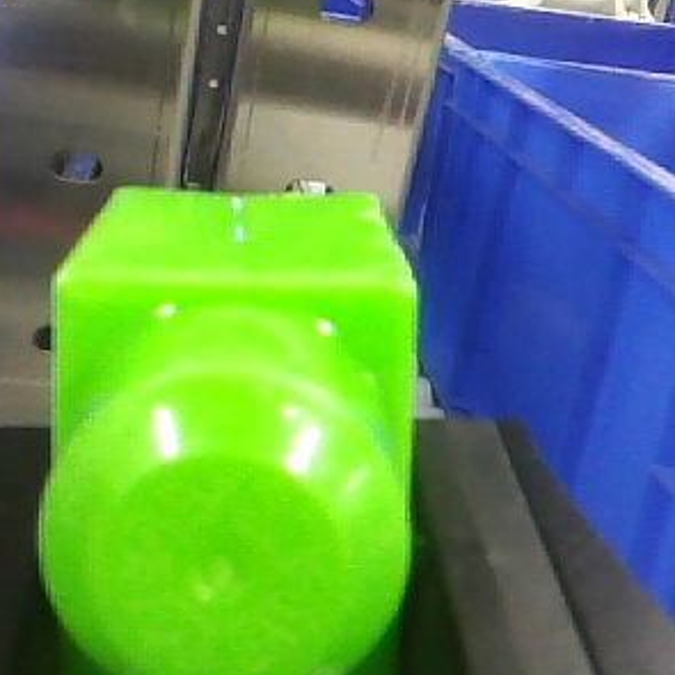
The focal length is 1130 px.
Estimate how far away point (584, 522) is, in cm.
9.4
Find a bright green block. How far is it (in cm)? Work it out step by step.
Location: (225, 529)
Edge pixels: (50, 480), (409, 490)
Apparent size = √((409 − 50)² + (490 − 480)²) = 359 px
Real size ≈ 2.8 cm
Distance from the camera = focal length × real size / apparent size = 1130 × 2.8 / 359 = 8.8 cm
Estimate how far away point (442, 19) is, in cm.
26.5
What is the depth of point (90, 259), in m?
0.098
